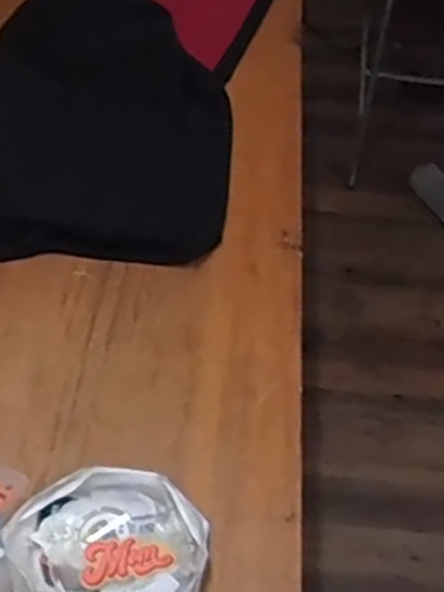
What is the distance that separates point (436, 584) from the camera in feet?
5.08

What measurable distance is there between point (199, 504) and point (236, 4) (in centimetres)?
98.6

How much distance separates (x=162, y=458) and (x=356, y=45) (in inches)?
73.89

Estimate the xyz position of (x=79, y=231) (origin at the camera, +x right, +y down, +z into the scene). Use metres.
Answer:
(-0.191, -0.084, 1.009)

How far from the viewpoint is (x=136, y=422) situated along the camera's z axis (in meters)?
0.87

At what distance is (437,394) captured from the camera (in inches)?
72.38

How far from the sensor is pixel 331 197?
2.10m

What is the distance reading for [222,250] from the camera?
103.4cm

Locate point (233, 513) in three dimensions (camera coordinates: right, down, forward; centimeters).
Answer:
(1.3, 24.4, 81.4)

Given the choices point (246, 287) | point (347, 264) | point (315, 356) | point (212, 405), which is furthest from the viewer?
point (347, 264)

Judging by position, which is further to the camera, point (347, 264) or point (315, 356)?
point (347, 264)

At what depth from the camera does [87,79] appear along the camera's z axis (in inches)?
42.82

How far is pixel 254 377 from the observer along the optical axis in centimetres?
91.9

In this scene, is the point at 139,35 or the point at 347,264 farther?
the point at 347,264

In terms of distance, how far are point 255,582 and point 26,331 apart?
0.41m

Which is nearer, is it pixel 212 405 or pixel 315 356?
pixel 212 405

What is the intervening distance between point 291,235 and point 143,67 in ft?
1.14

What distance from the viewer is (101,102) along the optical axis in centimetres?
109.0

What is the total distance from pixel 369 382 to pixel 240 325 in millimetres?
951

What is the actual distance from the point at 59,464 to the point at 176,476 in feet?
0.44

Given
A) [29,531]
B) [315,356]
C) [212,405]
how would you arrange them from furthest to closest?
[315,356], [212,405], [29,531]

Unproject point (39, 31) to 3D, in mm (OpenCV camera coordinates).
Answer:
(-258, -374, 1089)

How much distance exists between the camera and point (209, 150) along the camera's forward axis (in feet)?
3.69
